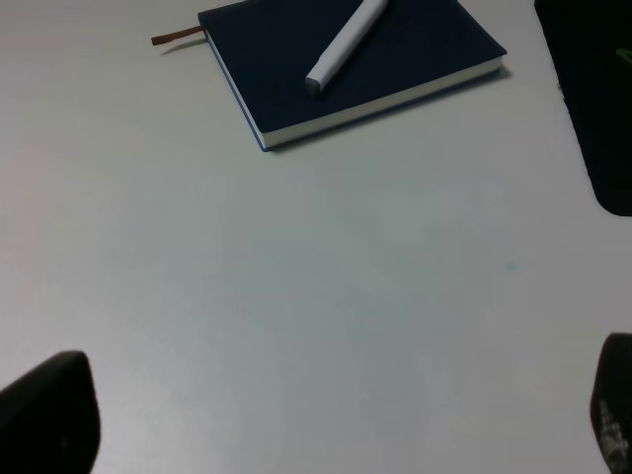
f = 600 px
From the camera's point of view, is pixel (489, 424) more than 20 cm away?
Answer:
yes
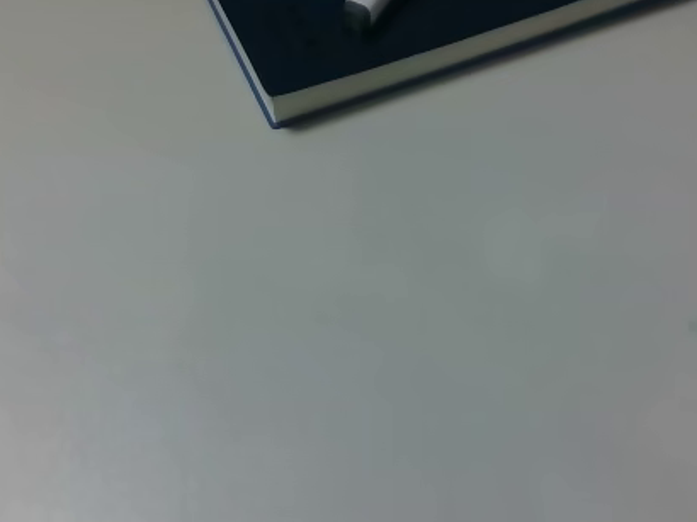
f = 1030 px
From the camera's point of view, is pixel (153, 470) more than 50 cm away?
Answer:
no
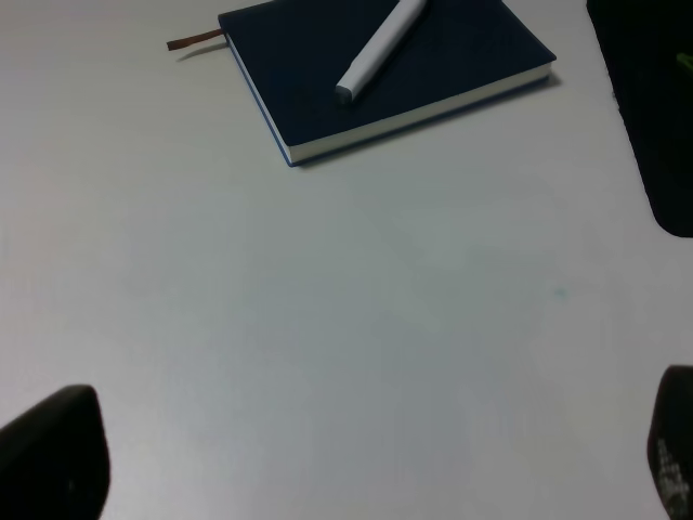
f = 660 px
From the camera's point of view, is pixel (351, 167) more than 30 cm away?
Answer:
yes
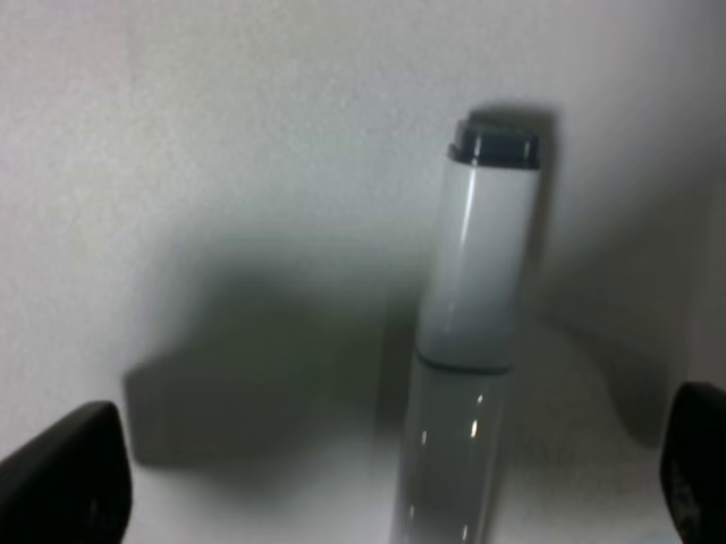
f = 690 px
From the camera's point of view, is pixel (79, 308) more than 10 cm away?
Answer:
yes
